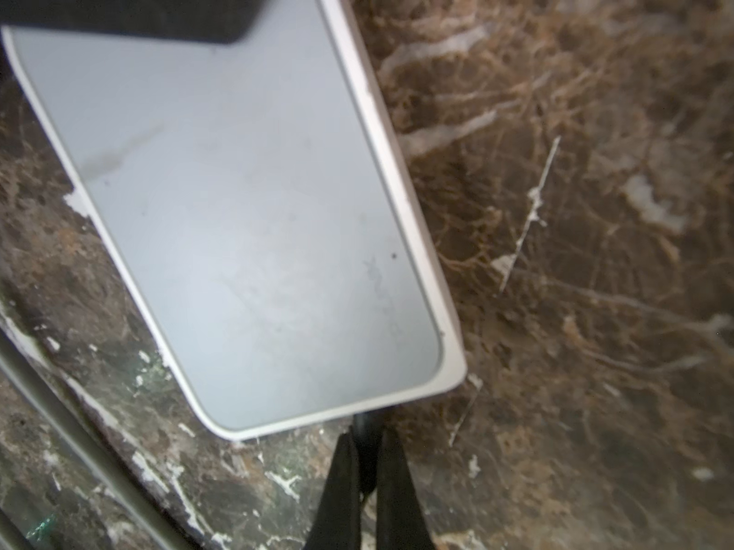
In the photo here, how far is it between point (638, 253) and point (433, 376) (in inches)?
2.15

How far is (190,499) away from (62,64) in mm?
141

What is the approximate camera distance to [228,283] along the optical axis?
7.3cm

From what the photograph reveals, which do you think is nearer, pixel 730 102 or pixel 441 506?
pixel 730 102

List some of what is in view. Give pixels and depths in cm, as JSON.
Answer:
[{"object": "thin black plug", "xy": [363, 426], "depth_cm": 8.5}]

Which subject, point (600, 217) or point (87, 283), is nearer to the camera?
point (600, 217)

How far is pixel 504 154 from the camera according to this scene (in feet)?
0.23

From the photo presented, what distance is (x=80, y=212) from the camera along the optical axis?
0.10 meters

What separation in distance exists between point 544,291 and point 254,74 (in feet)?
0.26

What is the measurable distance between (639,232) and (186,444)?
0.15 m

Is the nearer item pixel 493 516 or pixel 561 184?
pixel 561 184

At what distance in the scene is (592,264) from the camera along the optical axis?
7.2 cm

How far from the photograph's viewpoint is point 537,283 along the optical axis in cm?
7.6

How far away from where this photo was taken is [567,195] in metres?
0.07

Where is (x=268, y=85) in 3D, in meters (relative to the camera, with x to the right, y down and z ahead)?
(-0.019, -0.035, 0.060)

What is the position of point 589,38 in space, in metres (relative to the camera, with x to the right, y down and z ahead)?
(0.045, -0.045, 0.062)

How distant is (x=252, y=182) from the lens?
0.07 metres

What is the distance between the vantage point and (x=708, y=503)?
8.1 cm
